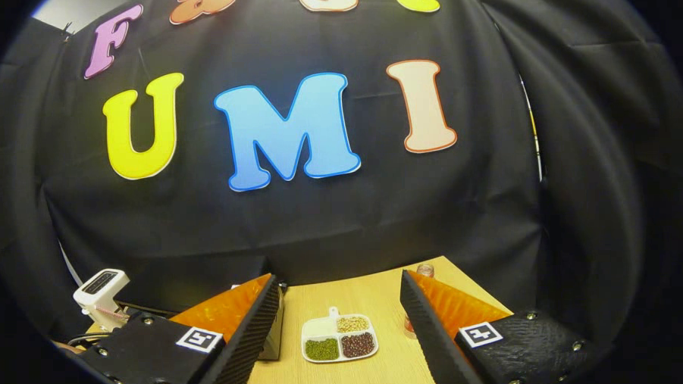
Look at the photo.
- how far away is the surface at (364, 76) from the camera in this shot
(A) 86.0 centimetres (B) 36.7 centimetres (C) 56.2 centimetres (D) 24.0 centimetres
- (C)
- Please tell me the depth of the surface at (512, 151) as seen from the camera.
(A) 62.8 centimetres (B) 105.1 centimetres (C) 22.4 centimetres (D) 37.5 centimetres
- (A)
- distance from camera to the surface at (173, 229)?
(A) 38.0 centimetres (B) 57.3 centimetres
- (B)
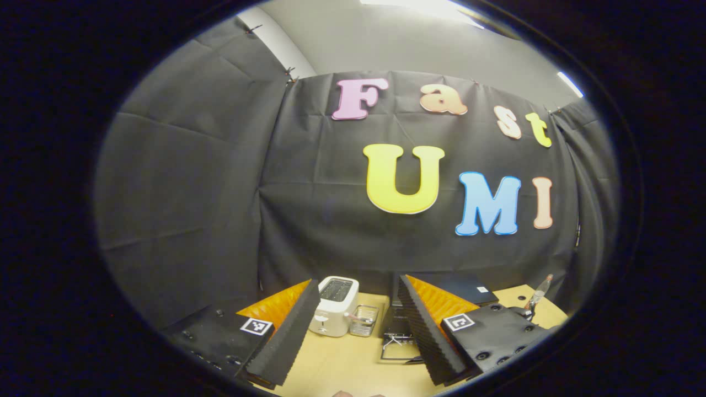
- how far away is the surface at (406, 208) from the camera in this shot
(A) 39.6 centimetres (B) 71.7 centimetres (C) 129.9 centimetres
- (B)
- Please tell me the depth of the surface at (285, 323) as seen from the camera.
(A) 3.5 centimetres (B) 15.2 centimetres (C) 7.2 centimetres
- (C)
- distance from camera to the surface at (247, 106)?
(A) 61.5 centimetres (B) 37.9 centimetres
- (A)
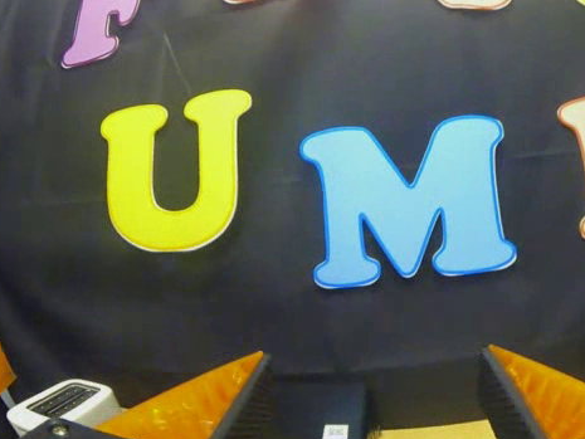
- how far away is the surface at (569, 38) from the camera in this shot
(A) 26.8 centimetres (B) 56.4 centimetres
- (B)
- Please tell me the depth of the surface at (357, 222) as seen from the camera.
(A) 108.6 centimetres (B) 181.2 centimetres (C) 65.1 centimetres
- (C)
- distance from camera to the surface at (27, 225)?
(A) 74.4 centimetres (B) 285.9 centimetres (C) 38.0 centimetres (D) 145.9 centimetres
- (A)
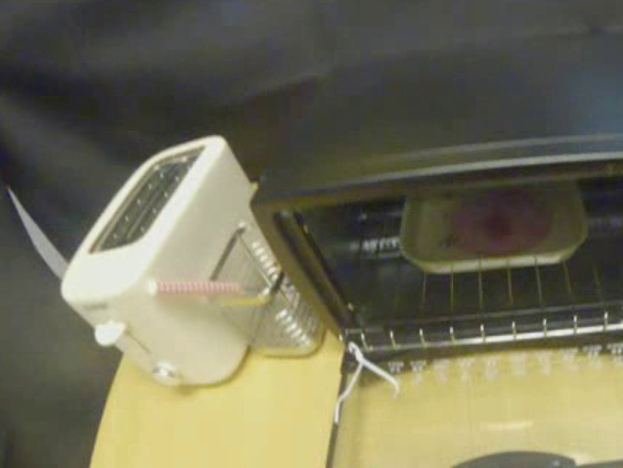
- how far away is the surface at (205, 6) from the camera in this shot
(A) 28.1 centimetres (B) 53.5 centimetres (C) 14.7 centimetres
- (B)
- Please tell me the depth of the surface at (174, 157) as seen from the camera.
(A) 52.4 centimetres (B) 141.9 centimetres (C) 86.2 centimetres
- (A)
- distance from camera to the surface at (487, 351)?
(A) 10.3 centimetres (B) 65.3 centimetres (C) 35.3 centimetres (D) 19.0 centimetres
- (C)
